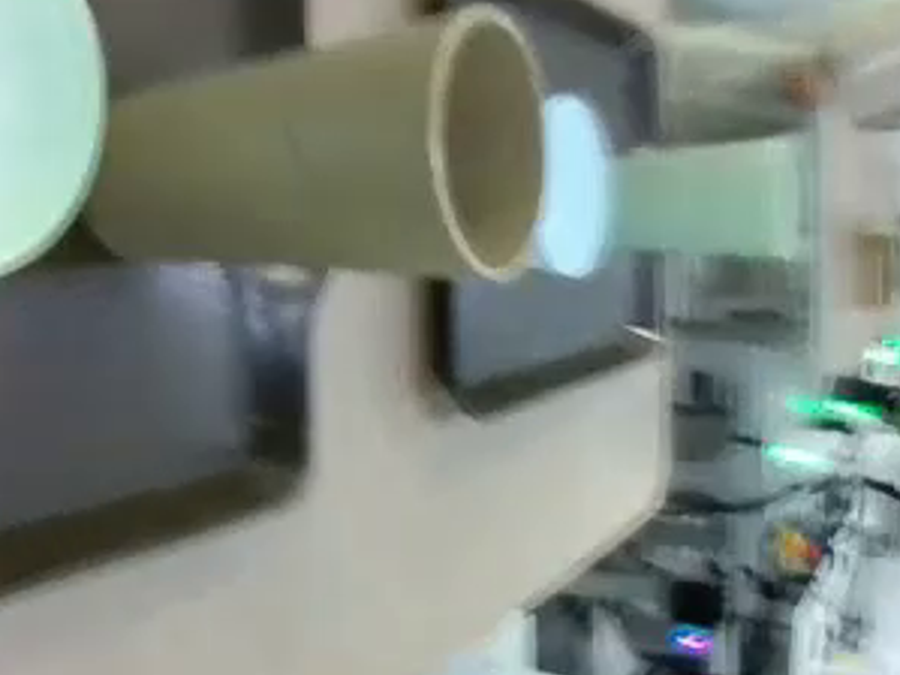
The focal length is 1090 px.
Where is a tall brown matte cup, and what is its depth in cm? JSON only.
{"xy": [386, 152], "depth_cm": 33.4}
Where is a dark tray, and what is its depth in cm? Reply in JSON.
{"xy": [513, 342], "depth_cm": 76.6}
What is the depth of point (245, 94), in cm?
36.1
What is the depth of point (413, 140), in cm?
32.8
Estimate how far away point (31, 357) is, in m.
0.402
